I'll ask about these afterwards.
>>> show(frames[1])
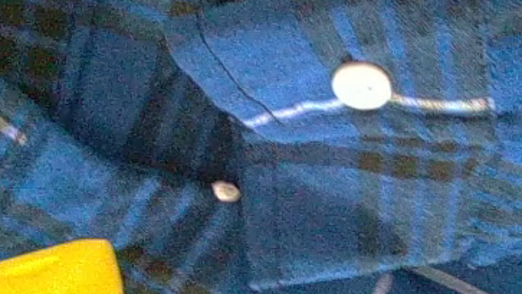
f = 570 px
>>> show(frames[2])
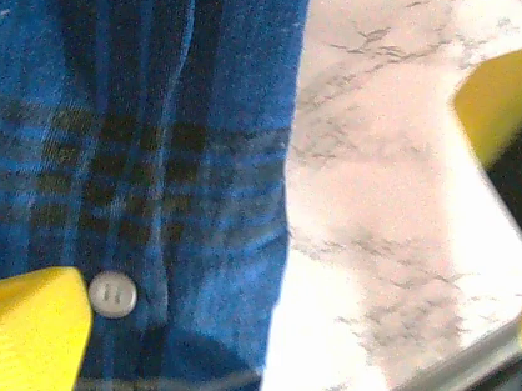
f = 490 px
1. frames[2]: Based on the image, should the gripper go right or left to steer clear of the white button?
Right
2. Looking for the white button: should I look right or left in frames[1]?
Right
